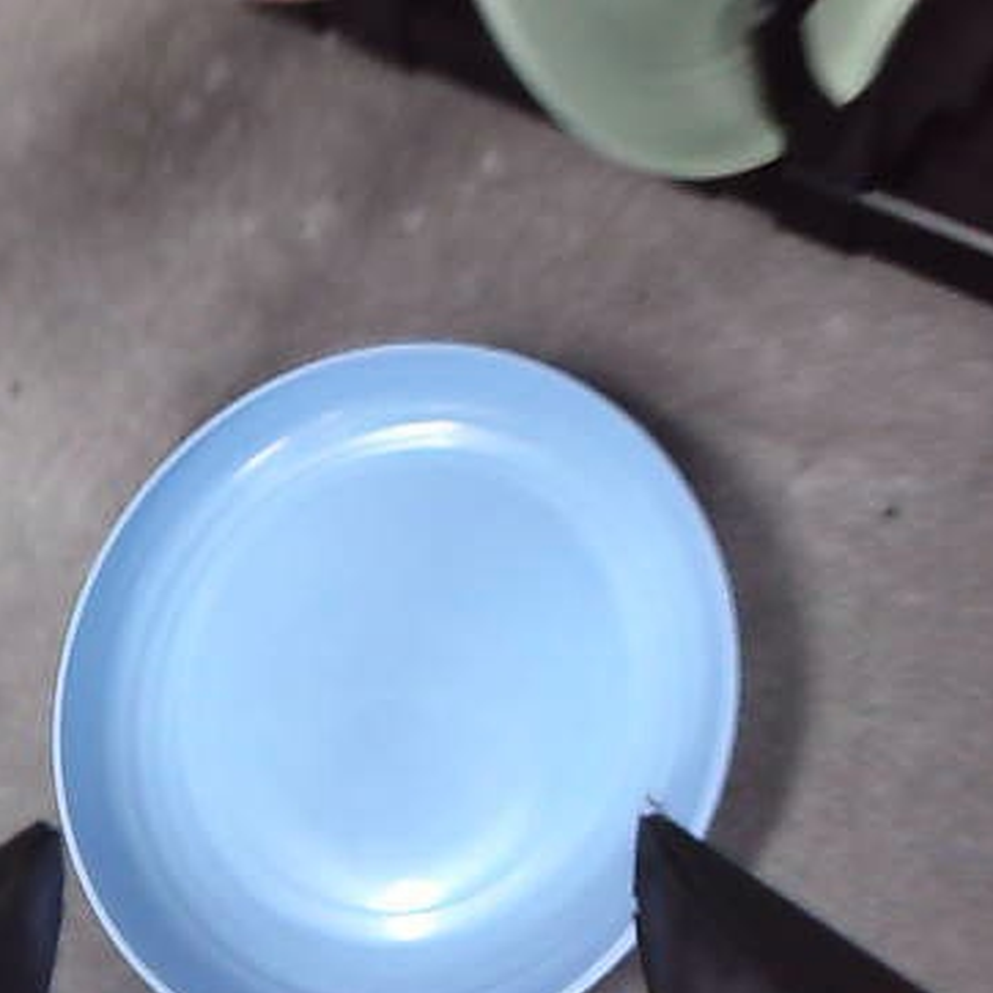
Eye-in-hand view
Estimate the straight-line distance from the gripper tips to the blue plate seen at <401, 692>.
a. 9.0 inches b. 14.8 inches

a. 9.0 inches

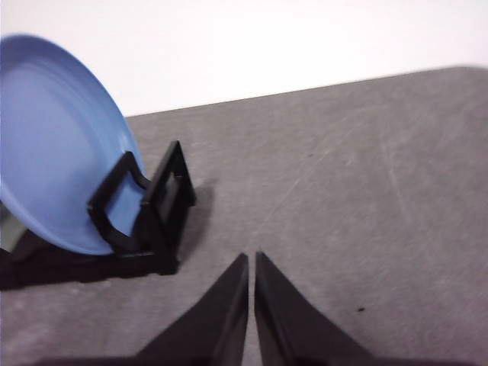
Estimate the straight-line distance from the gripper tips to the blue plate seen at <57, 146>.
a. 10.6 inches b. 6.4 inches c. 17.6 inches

a. 10.6 inches

